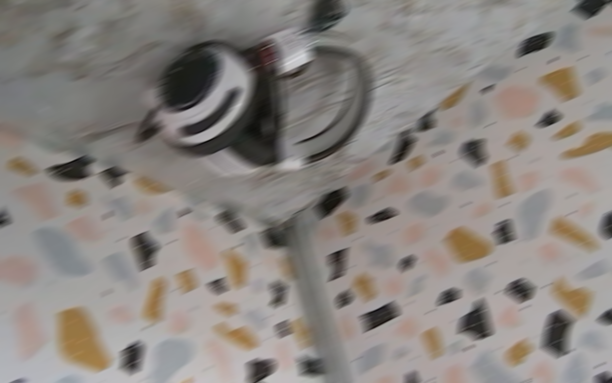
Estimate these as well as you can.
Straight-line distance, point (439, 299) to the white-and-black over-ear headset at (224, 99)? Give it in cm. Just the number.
42.3

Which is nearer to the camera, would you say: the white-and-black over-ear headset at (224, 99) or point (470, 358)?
white-and-black over-ear headset at (224, 99)

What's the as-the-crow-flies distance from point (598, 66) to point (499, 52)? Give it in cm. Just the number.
14.0

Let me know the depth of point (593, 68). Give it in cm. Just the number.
63.0

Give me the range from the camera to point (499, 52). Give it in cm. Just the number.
62.6

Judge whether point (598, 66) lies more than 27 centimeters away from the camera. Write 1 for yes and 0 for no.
1

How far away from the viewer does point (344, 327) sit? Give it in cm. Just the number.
76.4

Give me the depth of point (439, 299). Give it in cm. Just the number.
69.1

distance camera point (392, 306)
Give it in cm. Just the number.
72.9

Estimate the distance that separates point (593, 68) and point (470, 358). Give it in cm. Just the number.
40.1

